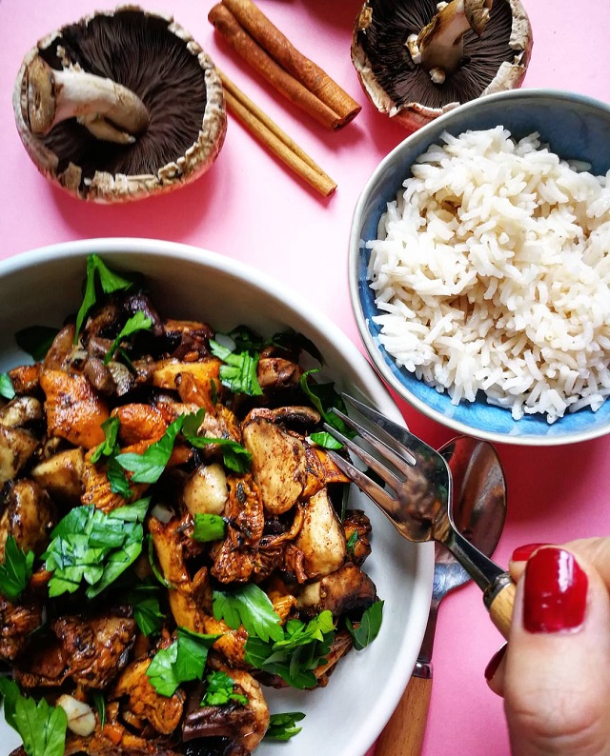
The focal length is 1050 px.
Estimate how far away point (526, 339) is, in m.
0.431
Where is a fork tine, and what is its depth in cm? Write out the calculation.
Pixel: (391, 428)
Endpoints: (341, 394), (433, 454)
Size in pixels = √((433 − 341)² + (454 − 394)²) = 110 px
Physical size ≈ 4.2 cm
Distance = focal length × physical size / size in pixels = 1050 × 4.2 / 110 = 40.1 cm
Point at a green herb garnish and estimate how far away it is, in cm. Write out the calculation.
Pixel: (93, 547)
Endpoints: (49, 582), (149, 502)
Size in pixels = √((149 − 49)² + (582 − 502)²) = 128 px
Physical size ≈ 4.7 cm
Distance = focal length × physical size / size in pixels = 1050 × 4.7 / 128 = 38.6 cm
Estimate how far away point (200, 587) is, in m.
0.396
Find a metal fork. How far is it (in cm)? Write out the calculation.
Pixel: (419, 499)
Endpoints: (343, 394), (511, 615)
Size in pixels = √((511 − 343)² + (615 − 394)²) = 278 px
Physical size ≈ 10.6 cm
Distance = focal length × physical size / size in pixels = 1050 × 10.6 / 278 = 40.0 cm
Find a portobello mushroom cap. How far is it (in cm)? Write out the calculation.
Pixel: (120, 107)
Endpoints: (13, 101), (225, 112)
Size in pixels = √((225 − 13)² + (112 − 101)²) = 212 px
Physical size ≈ 8.9 cm
Distance = focal length × physical size / size in pixels = 1050 × 8.9 / 212 = 44.1 cm
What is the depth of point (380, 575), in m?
0.427
